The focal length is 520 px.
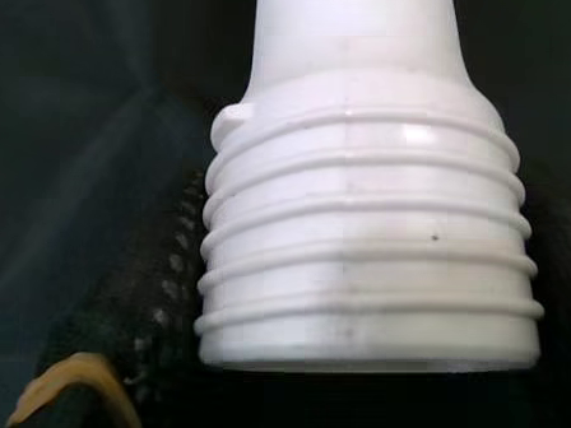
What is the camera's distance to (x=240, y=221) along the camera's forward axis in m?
0.064

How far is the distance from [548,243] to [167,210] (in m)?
0.054

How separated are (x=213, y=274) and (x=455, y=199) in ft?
0.101

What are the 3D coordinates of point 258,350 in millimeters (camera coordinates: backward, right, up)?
(-60, -3, -15)

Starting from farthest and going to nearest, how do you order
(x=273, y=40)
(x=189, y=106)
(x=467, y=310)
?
1. (x=189, y=106)
2. (x=273, y=40)
3. (x=467, y=310)

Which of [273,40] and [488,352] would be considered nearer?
[488,352]

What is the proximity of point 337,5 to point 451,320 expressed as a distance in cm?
4.9

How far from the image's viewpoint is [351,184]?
2.37 inches

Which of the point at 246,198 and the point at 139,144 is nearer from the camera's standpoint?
the point at 246,198

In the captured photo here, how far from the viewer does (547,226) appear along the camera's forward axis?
0.071 meters

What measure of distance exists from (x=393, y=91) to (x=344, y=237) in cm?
2.1

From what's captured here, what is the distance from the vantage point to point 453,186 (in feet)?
0.200

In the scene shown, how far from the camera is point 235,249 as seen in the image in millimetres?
65

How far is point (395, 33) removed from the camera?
7.3 centimetres

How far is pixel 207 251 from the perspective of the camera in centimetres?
7.0

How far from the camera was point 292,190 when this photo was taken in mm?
62

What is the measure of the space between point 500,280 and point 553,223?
1.7cm

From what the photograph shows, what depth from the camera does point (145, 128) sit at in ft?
0.380

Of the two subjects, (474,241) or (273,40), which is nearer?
(474,241)

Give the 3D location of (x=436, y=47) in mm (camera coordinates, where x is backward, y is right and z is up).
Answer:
(-75, 23, 25)

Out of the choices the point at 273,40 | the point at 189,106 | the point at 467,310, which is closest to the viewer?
the point at 467,310

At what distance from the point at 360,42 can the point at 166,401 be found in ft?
0.177

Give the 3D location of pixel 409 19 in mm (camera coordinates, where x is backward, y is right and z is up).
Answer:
(-75, 19, 29)
